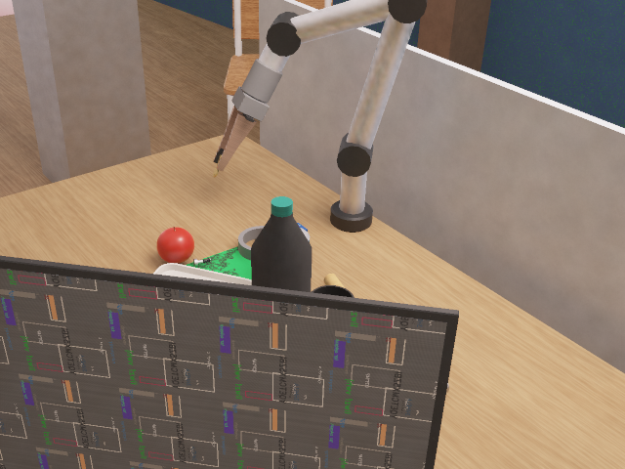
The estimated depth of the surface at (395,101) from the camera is 5 feet.
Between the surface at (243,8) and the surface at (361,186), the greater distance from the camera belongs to the surface at (243,8).
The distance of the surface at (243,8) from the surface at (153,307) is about 9 feet.
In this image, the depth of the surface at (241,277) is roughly 5 feet.
